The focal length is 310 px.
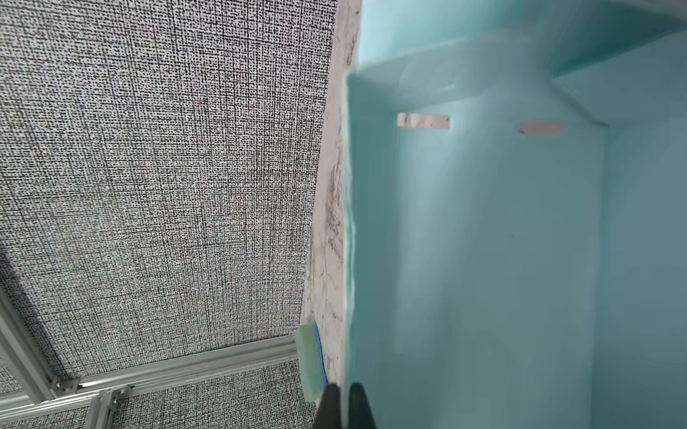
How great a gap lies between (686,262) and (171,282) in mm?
628

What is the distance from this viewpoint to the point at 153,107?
41.0 centimetres

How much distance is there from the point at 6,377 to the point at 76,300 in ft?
0.64

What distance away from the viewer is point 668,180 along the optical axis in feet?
0.30

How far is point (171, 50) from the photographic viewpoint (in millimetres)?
387

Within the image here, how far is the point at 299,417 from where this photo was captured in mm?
634

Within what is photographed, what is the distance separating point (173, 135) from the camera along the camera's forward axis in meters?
0.44

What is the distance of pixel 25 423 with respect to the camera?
55.2 centimetres

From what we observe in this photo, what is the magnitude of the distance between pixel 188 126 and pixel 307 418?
22.32 inches

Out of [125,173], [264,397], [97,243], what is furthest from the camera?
[264,397]

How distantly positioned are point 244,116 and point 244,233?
19.9 cm

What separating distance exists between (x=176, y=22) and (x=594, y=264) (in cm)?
45.2

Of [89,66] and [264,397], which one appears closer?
[89,66]

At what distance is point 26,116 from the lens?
367 mm

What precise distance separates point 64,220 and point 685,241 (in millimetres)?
606

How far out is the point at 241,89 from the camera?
1.428ft

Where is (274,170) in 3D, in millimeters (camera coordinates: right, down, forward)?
(-112, -67, 514)

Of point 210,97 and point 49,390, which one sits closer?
point 210,97

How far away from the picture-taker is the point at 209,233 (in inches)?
21.07

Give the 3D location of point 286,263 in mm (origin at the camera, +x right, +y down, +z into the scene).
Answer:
(-114, 94, 626)

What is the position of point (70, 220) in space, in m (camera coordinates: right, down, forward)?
(-0.391, 0.009, 0.443)

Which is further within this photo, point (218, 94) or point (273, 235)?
point (273, 235)

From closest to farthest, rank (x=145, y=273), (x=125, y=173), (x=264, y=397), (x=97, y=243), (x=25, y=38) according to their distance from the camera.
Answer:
(x=25, y=38) < (x=125, y=173) < (x=97, y=243) < (x=145, y=273) < (x=264, y=397)
